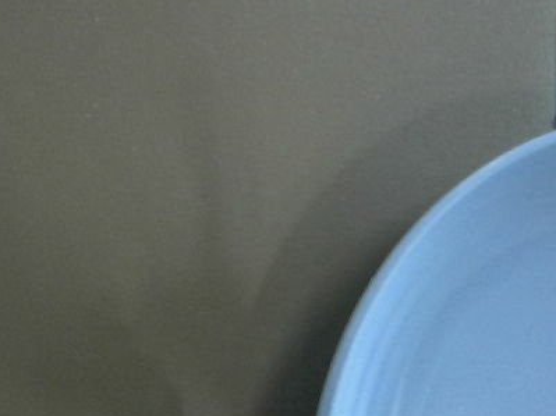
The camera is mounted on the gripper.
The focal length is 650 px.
* **the spot at (314,177) camera depth:** 18.2 centimeters
* **d(the spot at (549,125), the spot at (151,162)):** 12.2 centimeters
* **which nearer the spot at (549,125) or the spot at (121,198):** the spot at (121,198)
* **dist the spot at (94,231) to the spot at (315,88):** 7.3 centimeters
* **the spot at (315,88) camera distance:** 18.4 centimeters
* **camera depth of the spot at (151,162):** 17.0 centimeters
* **distance camera to the spot at (148,411):** 16.7 centimeters
